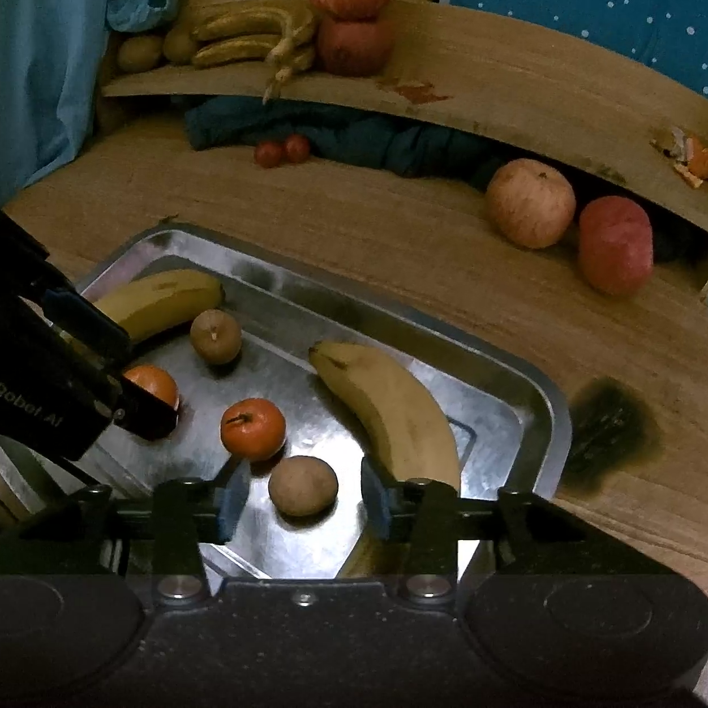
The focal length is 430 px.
- closest to lens, the brown round fruit located at column 303, row 485 or the dark blue cloth located at column 357, row 134: The brown round fruit
- the brown round fruit located at column 303, row 485 grip opening: 2.9 cm
- depth to the shelf located at column 498, row 74: 28.4 cm
